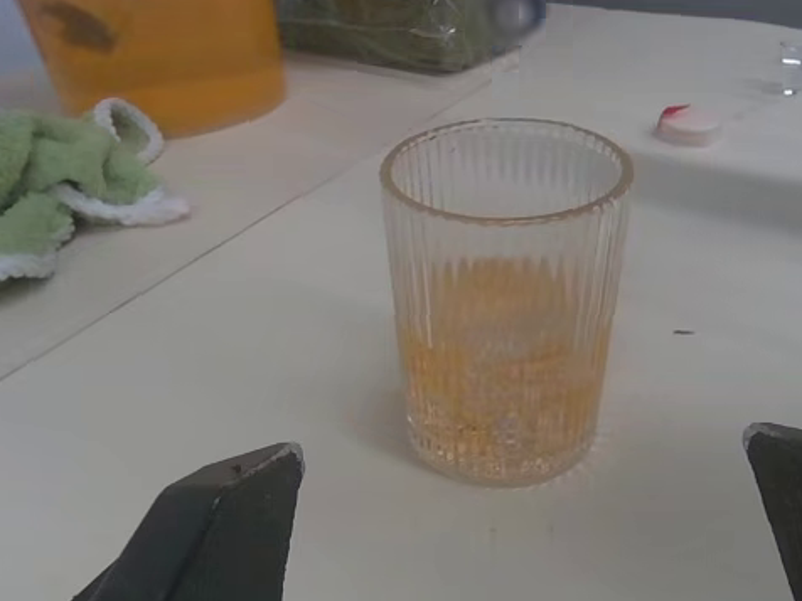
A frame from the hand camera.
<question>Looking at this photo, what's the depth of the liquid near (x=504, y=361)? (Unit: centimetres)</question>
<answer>18.7 cm</answer>
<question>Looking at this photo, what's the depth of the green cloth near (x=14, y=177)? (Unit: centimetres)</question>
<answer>31.2 cm</answer>
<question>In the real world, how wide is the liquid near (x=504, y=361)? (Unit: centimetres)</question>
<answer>6.2 cm</answer>
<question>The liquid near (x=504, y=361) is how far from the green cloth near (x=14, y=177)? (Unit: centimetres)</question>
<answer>27.3 cm</answer>
